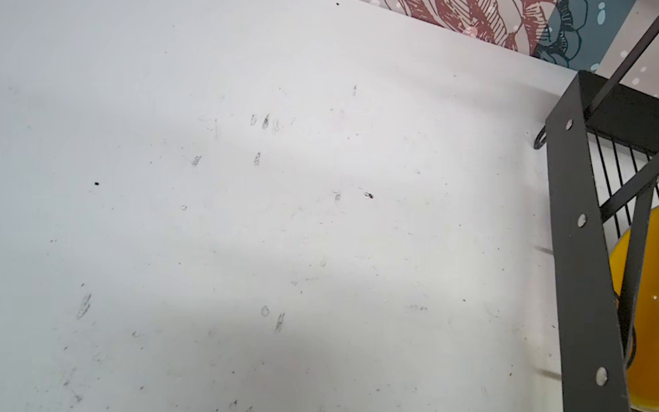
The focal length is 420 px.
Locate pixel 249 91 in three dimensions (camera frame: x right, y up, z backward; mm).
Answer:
(-61, 87, -355)

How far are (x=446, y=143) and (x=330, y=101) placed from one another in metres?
0.10

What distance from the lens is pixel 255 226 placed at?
0.927ft

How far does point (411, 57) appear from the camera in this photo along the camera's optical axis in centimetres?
42.4

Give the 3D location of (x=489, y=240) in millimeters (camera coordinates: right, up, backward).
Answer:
(121, -24, -303)

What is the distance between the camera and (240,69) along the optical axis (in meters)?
0.37

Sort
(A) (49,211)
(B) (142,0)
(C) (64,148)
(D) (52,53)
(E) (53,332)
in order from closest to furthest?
(E) (53,332) → (A) (49,211) → (C) (64,148) → (D) (52,53) → (B) (142,0)

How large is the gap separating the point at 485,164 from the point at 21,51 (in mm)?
362

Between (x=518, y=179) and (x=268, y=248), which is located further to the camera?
(x=518, y=179)

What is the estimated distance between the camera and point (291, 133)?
0.34 meters

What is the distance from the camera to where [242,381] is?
228mm

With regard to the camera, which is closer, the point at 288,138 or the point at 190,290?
the point at 190,290

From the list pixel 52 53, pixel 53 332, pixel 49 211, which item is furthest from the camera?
pixel 52 53

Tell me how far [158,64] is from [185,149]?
0.291 feet

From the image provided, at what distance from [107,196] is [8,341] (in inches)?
3.42

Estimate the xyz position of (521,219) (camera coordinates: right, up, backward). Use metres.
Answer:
(0.154, -0.010, -0.320)

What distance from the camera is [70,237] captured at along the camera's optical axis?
26.3 cm

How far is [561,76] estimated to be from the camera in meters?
0.46

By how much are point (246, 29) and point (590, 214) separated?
1.072 feet

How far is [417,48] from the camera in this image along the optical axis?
435 millimetres

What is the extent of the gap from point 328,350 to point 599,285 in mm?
153

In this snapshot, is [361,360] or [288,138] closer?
[361,360]

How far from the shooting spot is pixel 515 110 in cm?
40.1
